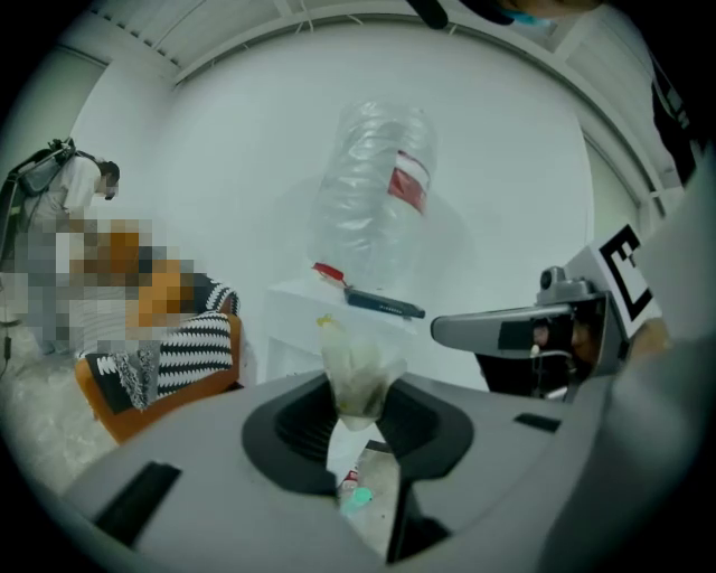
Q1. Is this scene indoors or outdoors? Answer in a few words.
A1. Indoors, in a room

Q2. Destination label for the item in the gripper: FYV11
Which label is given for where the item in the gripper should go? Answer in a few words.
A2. FYV11

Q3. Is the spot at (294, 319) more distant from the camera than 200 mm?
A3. Yep.

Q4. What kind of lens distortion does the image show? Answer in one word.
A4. Fisheye

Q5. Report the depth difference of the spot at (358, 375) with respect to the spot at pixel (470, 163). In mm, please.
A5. -413 mm.

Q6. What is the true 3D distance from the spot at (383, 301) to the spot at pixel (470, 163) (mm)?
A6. 662 mm.

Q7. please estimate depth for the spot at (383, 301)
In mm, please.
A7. 313 mm.

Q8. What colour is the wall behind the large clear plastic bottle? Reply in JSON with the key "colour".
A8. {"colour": "white"}

